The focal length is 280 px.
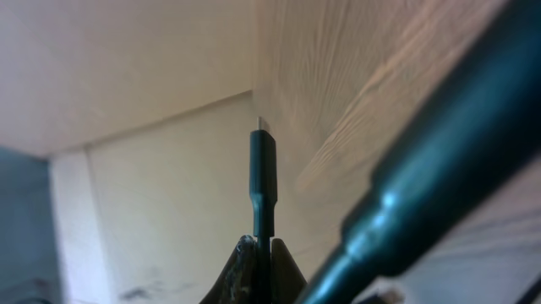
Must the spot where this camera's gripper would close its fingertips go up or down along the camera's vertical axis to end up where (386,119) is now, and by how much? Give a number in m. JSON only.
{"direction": "up", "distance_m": 0.071}

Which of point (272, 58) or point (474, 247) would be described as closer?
point (474, 247)

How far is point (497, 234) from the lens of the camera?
9.28 inches

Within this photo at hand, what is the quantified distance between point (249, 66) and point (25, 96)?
22.42 inches

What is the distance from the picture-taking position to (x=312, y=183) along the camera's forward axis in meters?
0.74

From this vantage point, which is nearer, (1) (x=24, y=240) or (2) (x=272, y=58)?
(2) (x=272, y=58)

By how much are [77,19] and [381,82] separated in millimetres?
538

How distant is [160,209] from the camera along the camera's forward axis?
94.7 cm

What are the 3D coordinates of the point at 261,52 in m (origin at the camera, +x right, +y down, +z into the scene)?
(-0.016, -0.248, 0.693)

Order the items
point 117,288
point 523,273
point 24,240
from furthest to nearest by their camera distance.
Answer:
1. point 24,240
2. point 117,288
3. point 523,273

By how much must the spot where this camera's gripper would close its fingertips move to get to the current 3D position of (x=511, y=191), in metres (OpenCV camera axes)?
(0.186, -0.004, 0.112)

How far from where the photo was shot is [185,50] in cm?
68.2

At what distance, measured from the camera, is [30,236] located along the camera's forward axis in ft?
4.50

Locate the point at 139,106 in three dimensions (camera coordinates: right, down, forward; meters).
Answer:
(-0.395, -0.135, 0.838)

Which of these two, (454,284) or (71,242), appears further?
(71,242)

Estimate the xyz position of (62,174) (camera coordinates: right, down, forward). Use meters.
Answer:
(-0.725, 0.083, 0.958)

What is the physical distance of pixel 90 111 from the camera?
0.76 metres

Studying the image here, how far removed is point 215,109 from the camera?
105.1 centimetres

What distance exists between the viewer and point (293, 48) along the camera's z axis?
490 millimetres

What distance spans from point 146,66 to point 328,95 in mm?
483

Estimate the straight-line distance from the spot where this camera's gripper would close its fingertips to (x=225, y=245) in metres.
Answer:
0.90

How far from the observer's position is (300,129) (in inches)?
25.40

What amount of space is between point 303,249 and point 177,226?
1.424 feet

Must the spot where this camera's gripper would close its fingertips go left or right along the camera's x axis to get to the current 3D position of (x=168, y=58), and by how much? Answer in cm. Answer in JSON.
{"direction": "left", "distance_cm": 24.9}

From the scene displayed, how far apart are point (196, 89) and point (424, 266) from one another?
0.76 m

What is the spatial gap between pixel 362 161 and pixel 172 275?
773 mm

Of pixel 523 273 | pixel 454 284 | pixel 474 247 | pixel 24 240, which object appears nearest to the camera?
pixel 523 273
